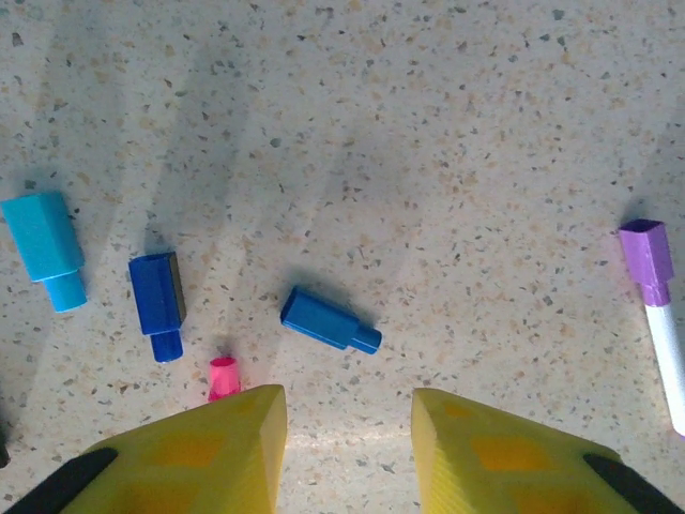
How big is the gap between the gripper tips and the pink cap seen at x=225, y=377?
0.060 metres
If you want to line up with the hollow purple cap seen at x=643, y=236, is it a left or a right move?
right
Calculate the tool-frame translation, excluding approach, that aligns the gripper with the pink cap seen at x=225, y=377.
left: 0.041 metres and down: 0.025 metres
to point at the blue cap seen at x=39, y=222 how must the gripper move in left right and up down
left: 0.088 metres and up: 0.028 metres
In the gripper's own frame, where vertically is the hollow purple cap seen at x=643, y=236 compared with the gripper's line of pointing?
up: 0.008 metres
